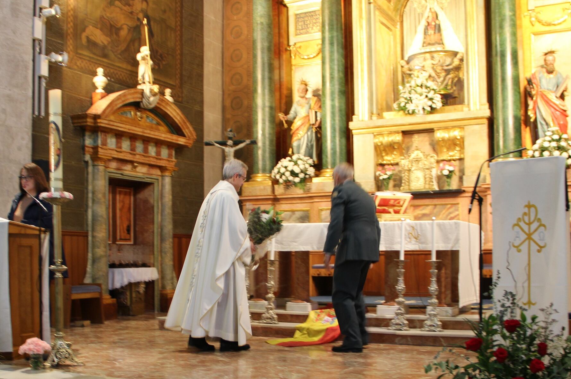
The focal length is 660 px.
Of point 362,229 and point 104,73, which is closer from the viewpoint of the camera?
point 362,229

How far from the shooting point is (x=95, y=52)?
9.96 m

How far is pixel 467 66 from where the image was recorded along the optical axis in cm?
1040

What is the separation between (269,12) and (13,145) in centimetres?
543

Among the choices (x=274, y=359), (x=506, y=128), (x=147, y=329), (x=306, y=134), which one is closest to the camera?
(x=274, y=359)

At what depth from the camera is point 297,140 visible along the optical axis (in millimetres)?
11586

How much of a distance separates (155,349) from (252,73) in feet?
24.4

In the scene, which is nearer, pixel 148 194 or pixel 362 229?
pixel 362 229

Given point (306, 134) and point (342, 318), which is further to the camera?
point (306, 134)

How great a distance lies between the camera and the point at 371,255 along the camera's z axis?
5.79m

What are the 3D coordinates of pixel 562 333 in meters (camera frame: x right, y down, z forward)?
(1.63, 0.84, 3.89)

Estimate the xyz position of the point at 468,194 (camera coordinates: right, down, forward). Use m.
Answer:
(2.77, 0.07, 9.99)

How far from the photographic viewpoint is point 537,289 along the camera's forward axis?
4.10m

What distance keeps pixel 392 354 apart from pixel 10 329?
3148mm

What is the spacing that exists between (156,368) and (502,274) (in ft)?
8.43

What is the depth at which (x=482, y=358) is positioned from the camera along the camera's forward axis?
133 inches

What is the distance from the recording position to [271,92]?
1181cm

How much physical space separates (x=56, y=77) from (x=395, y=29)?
5.87 meters

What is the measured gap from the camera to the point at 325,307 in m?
8.29

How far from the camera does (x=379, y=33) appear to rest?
11187 millimetres

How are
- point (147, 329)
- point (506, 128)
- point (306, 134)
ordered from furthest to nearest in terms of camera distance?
1. point (306, 134)
2. point (506, 128)
3. point (147, 329)

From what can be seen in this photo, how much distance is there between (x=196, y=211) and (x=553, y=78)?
644cm

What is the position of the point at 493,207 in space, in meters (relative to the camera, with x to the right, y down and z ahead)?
(1.36, 0.12, 4.34)
